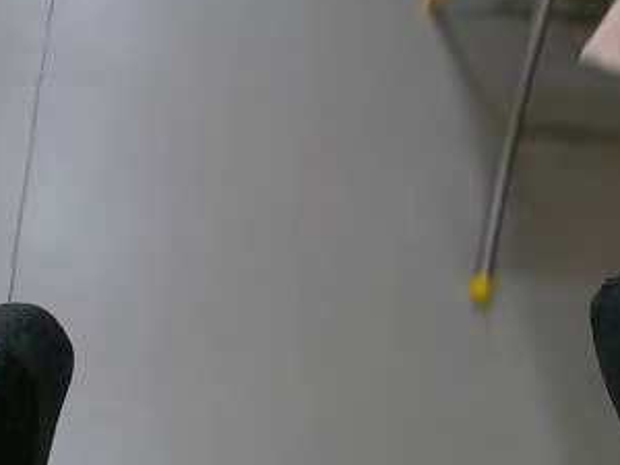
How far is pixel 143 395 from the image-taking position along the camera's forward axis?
0.904 metres

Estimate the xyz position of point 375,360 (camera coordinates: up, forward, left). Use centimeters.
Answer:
(-14.8, 97.9, -7.4)

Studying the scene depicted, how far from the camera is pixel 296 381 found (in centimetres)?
94.6

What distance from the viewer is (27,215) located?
1.011 metres

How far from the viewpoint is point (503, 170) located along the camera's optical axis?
1060mm

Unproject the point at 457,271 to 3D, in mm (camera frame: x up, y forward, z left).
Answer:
(-50, 1080, -186)

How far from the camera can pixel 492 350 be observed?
101.9 centimetres

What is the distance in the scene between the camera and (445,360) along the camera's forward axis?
996mm

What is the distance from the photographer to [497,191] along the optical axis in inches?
41.81

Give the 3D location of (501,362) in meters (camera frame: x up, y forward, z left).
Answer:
(-0.154, 1.008, -0.225)

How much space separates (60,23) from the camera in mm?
1225

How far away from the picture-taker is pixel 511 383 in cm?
99.5

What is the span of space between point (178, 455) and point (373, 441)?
21.0 cm
